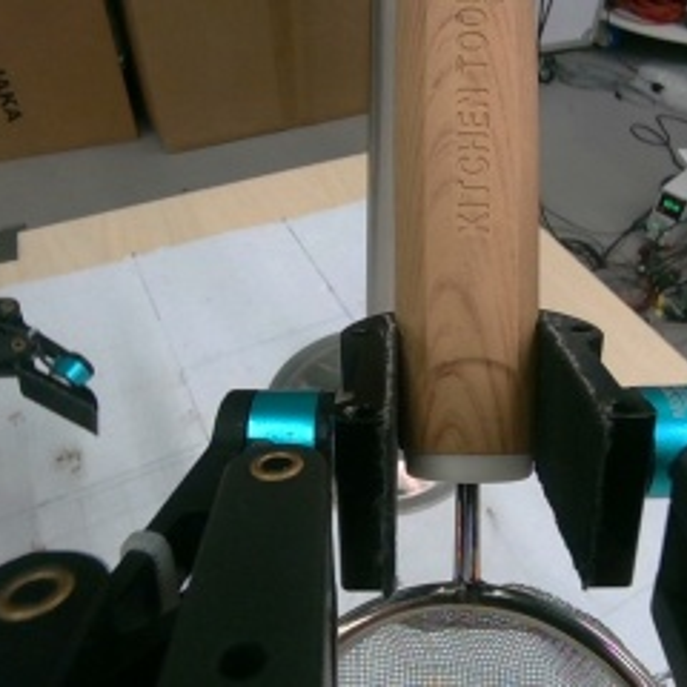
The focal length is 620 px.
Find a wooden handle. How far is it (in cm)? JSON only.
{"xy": [465, 38], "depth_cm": 10.0}
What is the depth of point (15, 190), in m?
1.618
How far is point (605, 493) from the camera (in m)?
0.075
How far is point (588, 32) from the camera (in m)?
2.268
